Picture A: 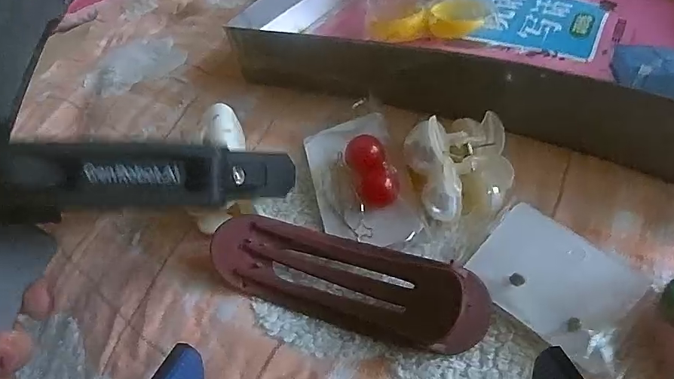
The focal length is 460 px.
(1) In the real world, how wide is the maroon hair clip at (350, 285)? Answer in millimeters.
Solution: 33 mm
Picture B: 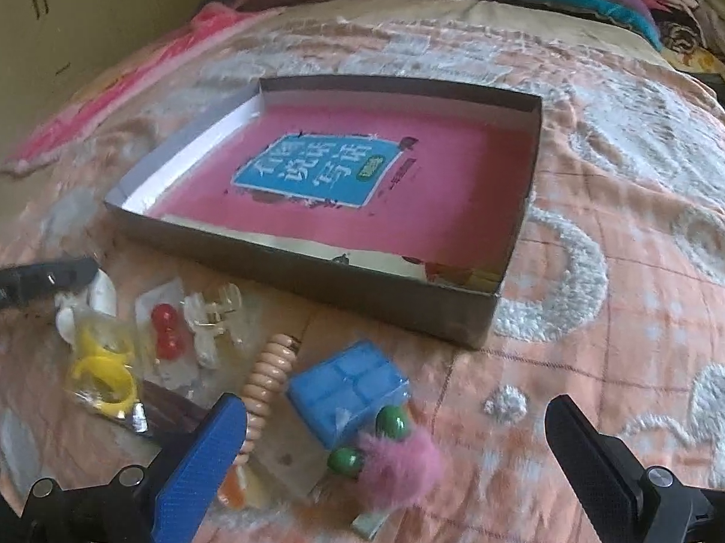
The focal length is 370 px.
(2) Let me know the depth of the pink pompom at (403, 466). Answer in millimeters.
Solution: 121 mm
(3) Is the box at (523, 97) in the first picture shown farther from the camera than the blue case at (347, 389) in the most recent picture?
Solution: Yes
